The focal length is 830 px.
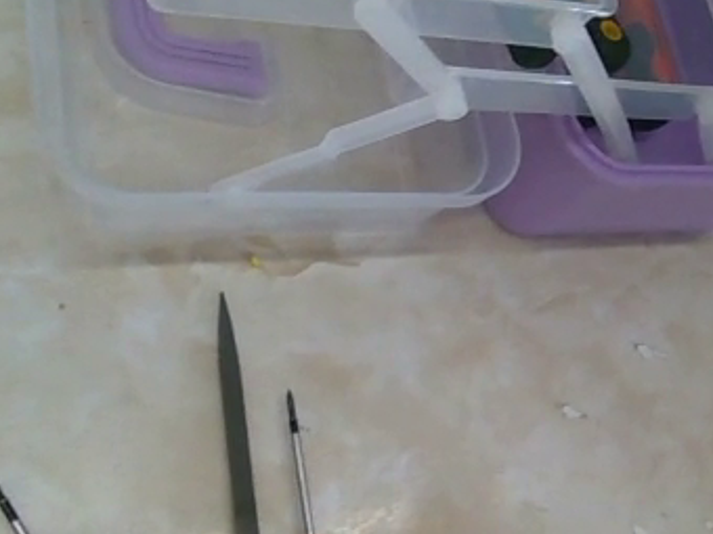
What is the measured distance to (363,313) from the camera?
1.014ft

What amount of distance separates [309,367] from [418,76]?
11.4 cm

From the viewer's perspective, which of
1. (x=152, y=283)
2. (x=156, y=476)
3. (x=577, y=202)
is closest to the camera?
(x=156, y=476)

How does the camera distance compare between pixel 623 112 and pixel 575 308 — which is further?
pixel 575 308

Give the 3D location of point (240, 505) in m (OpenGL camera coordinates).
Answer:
(-0.037, -0.077, -0.265)

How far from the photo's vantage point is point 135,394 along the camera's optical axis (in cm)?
26.9

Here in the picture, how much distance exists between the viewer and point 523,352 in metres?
0.328

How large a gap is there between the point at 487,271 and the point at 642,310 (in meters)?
0.079

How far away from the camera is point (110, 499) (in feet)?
0.835

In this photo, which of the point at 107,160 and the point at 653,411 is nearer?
the point at 107,160

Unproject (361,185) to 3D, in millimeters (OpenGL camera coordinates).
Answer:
(2, 32, -328)

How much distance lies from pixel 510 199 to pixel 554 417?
88mm

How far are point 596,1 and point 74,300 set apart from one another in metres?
0.184

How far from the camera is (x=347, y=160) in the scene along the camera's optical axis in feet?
1.082

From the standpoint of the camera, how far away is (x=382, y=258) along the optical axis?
321 millimetres

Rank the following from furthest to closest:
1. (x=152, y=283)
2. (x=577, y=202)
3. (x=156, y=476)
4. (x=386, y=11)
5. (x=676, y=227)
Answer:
(x=676, y=227) → (x=577, y=202) → (x=152, y=283) → (x=156, y=476) → (x=386, y=11)

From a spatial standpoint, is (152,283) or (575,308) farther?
(575,308)

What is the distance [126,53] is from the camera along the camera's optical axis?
0.310 meters

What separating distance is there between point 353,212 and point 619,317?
0.431ft

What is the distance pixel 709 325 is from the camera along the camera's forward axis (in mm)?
370

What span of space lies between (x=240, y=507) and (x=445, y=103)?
14.2cm

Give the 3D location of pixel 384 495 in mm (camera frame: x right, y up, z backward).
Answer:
(10, -80, -286)

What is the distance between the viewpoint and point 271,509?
27.1 centimetres
